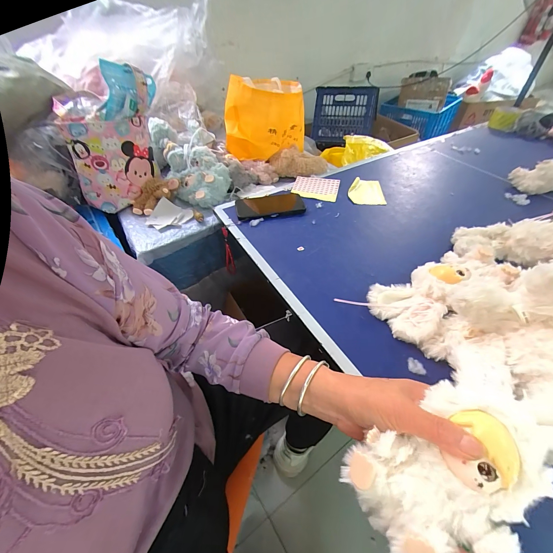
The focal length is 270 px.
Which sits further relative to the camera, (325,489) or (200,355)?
(325,489)

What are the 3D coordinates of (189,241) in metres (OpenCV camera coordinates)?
(-0.207, -0.083, 0.633)

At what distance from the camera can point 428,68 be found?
180.1 centimetres

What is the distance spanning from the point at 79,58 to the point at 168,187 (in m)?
0.468

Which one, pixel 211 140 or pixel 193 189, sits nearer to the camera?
pixel 193 189

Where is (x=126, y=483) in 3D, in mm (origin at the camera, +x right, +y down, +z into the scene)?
(-125, 174, 223)

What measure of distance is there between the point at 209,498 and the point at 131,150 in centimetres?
69.2

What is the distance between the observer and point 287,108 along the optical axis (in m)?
0.671

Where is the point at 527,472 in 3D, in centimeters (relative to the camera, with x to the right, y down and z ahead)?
(19.1, 14.9, 20.2)

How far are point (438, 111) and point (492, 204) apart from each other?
156.9 cm

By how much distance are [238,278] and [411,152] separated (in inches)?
26.93

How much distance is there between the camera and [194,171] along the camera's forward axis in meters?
0.709

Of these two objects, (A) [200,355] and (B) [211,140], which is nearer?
(A) [200,355]

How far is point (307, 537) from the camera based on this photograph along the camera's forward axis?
0.654 m

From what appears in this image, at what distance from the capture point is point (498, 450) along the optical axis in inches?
8.11

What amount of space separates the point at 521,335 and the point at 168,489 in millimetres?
443

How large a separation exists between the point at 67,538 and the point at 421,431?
0.890 feet

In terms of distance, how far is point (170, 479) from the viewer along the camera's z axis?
292 mm

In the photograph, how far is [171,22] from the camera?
739mm

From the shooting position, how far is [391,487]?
0.220 m

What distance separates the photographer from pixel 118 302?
23.3cm

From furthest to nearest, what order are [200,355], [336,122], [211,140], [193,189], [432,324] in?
[336,122] > [211,140] > [193,189] > [432,324] > [200,355]

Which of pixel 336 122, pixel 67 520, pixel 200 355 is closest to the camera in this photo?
pixel 67 520
